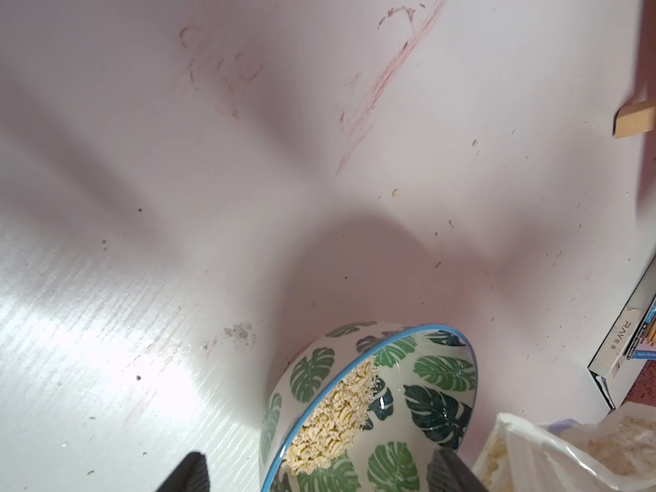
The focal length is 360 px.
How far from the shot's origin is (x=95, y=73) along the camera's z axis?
0.353 feet

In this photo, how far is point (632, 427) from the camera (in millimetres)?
157

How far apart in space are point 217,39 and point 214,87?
14 millimetres

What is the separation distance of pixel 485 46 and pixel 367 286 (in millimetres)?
132

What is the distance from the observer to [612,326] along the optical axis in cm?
46.7

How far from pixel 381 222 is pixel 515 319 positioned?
0.625ft

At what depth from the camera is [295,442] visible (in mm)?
174

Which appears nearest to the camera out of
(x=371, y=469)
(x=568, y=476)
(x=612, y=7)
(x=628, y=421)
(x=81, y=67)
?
(x=81, y=67)

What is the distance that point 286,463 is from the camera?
0.18m

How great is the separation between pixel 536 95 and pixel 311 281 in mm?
180

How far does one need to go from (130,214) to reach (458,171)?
0.557 ft

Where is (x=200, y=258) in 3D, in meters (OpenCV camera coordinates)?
(-0.050, 0.005, 0.142)

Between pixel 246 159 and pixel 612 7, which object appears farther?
pixel 612 7

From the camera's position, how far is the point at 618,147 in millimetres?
317

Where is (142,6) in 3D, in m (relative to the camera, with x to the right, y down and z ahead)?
(-0.056, -0.067, 0.110)

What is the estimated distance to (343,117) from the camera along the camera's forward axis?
0.522 feet

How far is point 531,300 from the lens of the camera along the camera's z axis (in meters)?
0.32

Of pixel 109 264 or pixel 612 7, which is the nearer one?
pixel 109 264

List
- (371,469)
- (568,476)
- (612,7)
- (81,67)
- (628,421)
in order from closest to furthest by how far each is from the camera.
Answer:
(81,67) < (568,476) < (628,421) < (371,469) < (612,7)

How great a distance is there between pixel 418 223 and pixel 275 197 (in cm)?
9.1

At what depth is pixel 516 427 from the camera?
5.10 inches

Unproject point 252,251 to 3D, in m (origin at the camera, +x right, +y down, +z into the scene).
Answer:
(-0.032, 0.003, 0.153)

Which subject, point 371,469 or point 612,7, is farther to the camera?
point 612,7
